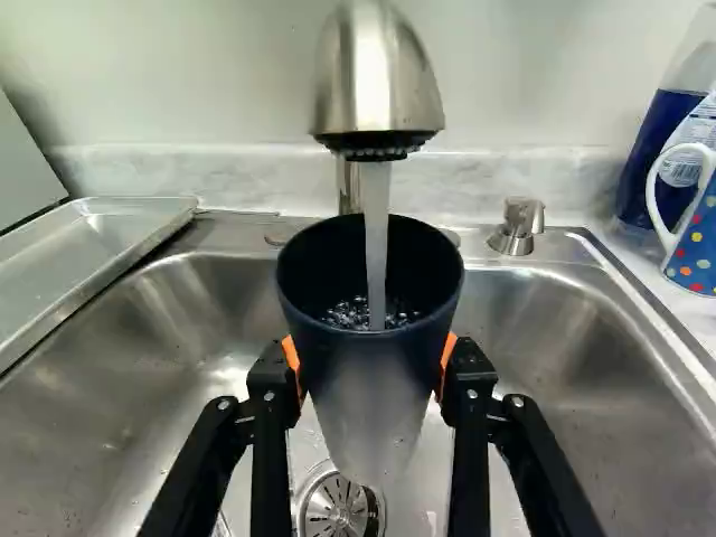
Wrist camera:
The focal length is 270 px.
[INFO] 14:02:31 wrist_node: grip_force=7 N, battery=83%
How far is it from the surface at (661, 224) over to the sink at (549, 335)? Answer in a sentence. That's roughly 0.165 meters.
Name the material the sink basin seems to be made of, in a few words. Stainless steel
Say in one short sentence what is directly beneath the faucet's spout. A dark cup is directly beneath the faucet's spout.
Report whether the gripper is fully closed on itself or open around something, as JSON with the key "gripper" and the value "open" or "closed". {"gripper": "open"}
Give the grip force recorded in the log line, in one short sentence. The recorded grip force is 7 N.
